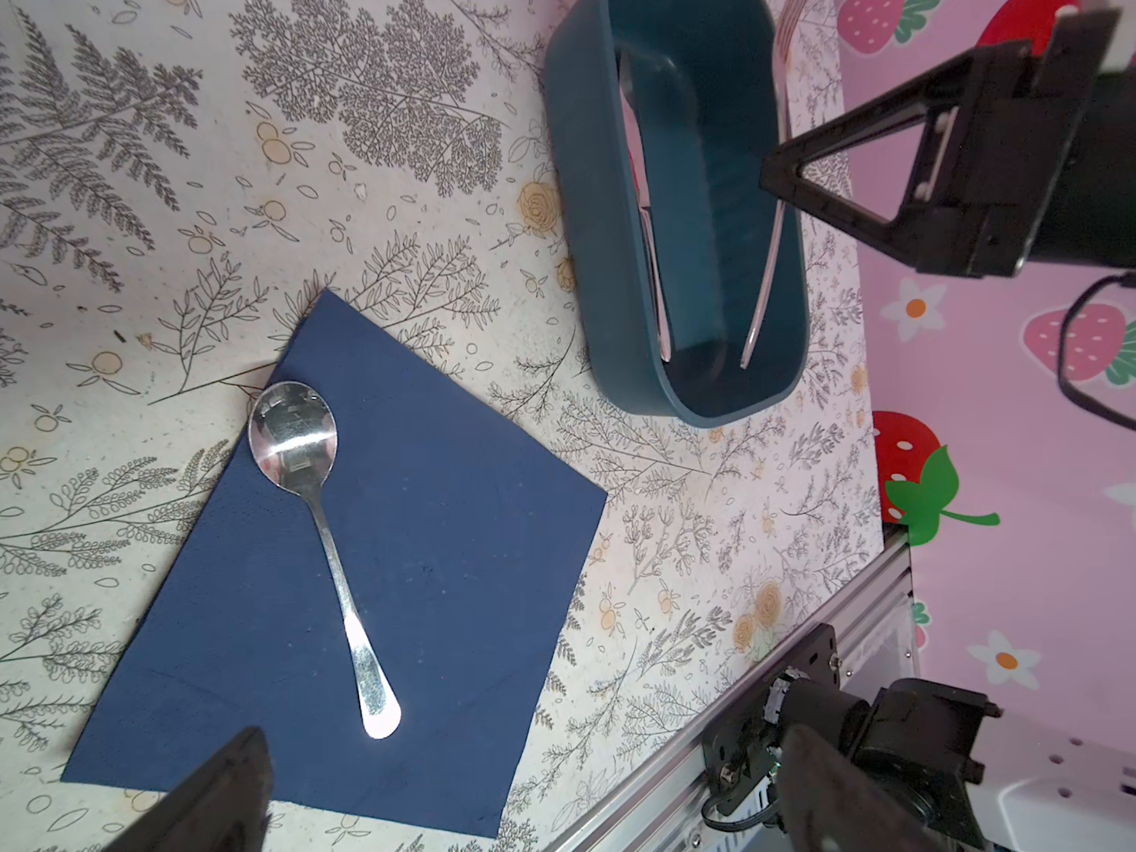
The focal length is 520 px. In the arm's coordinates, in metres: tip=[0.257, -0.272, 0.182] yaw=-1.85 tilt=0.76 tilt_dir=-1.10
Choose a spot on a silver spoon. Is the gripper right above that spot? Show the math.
Silver spoon: pixel (320, 527)
Spot straight below the gripper: (304, 588)
Offset right in the picture ≈ 0.006 m
Offset up in the picture ≈ 0.026 m
Picture right, in the arm's axes = (cos(yaw), sin(yaw)) = (cos(-1.85), sin(-1.85)) = (-0.276, -0.961)
Picture up, in the arm's axes = (-sin(yaw), cos(yaw)) = (0.961, -0.276)
Move = offset right · picture right + offset up · picture up = 0.006 · (-0.276, -0.961) + 0.026 · (0.961, -0.276) = (0.023, -0.013) m
Goal = tip + move = (0.257, -0.272) + (0.023, -0.013) = (0.280, -0.285) m
Length of the move = √(0.023² + (-0.013)²) = 0.026 m
Lined up (within 0.02 m)? 0.026 ≥ 0.02, so no
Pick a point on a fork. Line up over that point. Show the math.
Fork: pixel (764, 296)
Spot straight below the gripper: (304, 588)
Offset right in the picture ≈ 0.280 m
Offset up in the picture ≈ 0.160 m
Picture right, in the arm's axes = (cos(yaw), sin(yaw)) = (cos(-1.85), sin(-1.85)) = (-0.276, -0.961)
Picture up, in the arm's axes = (-sin(yaw), cos(yaw)) = (0.961, -0.276)
Move = offset right · picture right + offset up · picture up = 0.280 · (-0.276, -0.961) + 0.160 · (0.961, -0.276) = (0.076, -0.313) m
Goal = tip + move = (0.257, -0.272) + (0.076, -0.313) = (0.333, -0.585) m
Length of the move = √(0.076² + (-0.313)²) = 0.322 m
Lined up before the move (within 0.02 m)? 0.322 ≥ 0.02, so no
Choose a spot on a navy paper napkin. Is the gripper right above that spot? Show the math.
Navy paper napkin: pixel (448, 551)
Spot straight below the gripper: (304, 588)
Offset right in the picture ≈ 0.071 m
Offset up in the picture ≈ 0.009 m
Picture right, in the arm's axes = (cos(yaw), sin(yaw)) = (cos(-1.85), sin(-1.85)) = (-0.276, -0.961)
Picture up, in the arm's axes = (-sin(yaw), cos(yaw)) = (0.961, -0.276)
Move = offset right · picture right + offset up · picture up = 0.071 · (-0.276, -0.961) + 0.009 · (0.961, -0.276) = (-0.011, -0.071) m
Goal = tip + move = (0.257, -0.272) + (-0.011, -0.071) = (0.246, -0.343) m
Length of the move = √((-0.011)² + (-0.071)²) = 0.072 m
Lined up (within 0.02 m)? 0.072 ≥ 0.02, so no
